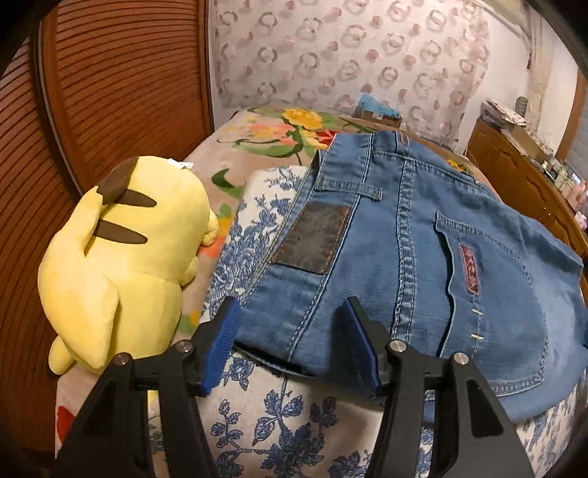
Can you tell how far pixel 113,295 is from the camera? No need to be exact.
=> Looks like 21 centimeters.
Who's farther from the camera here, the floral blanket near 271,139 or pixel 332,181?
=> The floral blanket near 271,139 is the farther one.
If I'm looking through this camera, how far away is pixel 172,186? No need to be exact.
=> 32 centimeters, roughly.
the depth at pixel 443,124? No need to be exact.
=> Maybe 142 centimeters.
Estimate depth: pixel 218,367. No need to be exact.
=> Its depth is about 8 centimeters.
